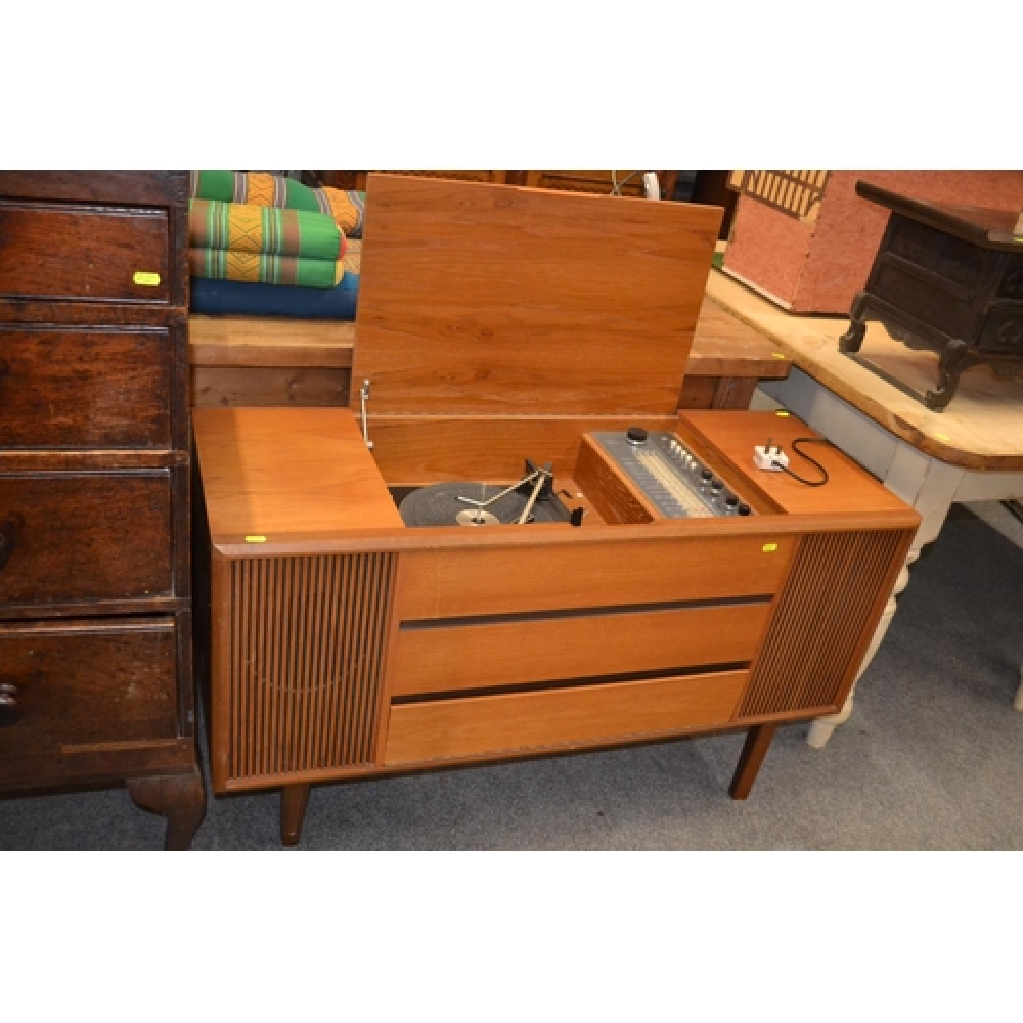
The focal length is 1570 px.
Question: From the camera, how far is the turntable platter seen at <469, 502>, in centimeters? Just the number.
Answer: 276.1

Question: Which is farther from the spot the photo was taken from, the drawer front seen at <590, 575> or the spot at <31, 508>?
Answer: drawer front seen at <590, 575>

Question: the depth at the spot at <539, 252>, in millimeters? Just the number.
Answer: 2746

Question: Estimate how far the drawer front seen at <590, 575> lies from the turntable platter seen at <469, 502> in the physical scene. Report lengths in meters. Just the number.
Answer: 0.291

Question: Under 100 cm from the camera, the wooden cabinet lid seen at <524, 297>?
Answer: Nope.

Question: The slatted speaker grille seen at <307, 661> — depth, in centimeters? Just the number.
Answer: 252.2

